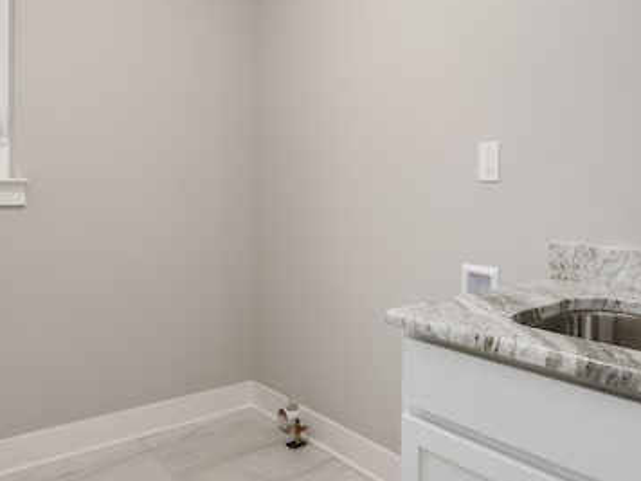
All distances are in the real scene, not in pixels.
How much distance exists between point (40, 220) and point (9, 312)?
0.37 m

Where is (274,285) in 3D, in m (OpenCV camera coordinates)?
(-0.22, 0.22, 2.84)

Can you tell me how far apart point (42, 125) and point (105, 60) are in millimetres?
377

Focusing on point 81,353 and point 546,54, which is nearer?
point 546,54

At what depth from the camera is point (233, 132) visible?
112 inches

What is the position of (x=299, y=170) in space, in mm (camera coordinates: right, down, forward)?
(-89, -327, 2605)

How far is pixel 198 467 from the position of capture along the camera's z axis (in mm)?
2384

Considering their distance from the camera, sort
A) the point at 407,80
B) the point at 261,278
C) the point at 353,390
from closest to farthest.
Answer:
1. the point at 407,80
2. the point at 353,390
3. the point at 261,278

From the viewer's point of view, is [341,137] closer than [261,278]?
Yes

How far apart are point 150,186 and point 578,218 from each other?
6.10ft

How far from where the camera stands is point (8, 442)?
94.2 inches

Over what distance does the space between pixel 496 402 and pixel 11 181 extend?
6.71ft

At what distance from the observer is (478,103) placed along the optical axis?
69.0 inches

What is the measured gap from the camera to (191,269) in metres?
2.78

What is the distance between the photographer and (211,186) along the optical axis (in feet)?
9.18

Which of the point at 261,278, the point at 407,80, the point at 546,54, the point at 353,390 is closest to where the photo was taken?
the point at 546,54

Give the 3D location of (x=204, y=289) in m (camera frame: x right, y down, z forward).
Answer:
(-0.55, 0.23, 2.83)

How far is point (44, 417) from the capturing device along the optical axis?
2.47 m

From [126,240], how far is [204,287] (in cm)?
44

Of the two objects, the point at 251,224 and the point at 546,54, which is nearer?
the point at 546,54

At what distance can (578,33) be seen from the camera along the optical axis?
4.82 feet

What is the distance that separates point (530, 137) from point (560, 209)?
0.77ft

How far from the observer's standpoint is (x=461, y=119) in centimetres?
181
